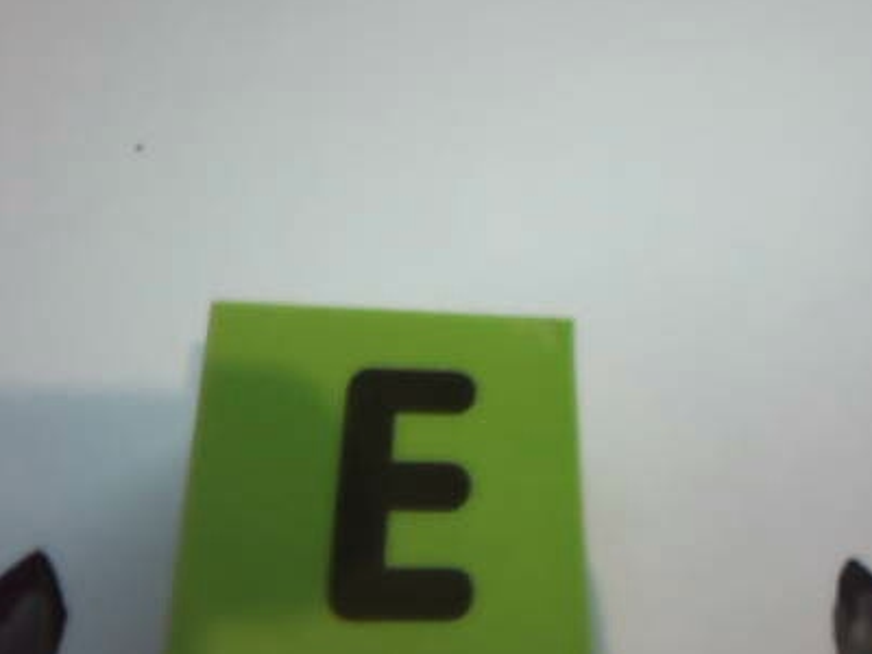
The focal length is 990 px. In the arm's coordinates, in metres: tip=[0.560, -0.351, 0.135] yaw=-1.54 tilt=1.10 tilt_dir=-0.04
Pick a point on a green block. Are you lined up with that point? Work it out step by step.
Green block: at (299, 620)
Spot straight below the gripper: (426, 640)
Error right in the image ~ -0.015 m
Error up in the image ~ 0.001 m
Image right, in the arm's axes = (cos(yaw), sin(yaw)) = (cos(-1.54), sin(-1.54)) = (0.031, -1.000)
Image up, in the arm's axes = (-sin(yaw), cos(yaw)) = (1.000, 0.031)
Move = error right * image right + error up * image up = -0.015 * (0.031, -1.000) + 0.001 * (1.000, 0.031) = (0.001, 0.015) m
New position = tip + move = (0.560, -0.351) + (0.001, 0.015) = (0.561, -0.336) m
Distance to move = sqrt(0.001**2 + 0.015**2) = 0.015 m
Lined up (within 0.02 m)? 0.015 < 0.02, so yes
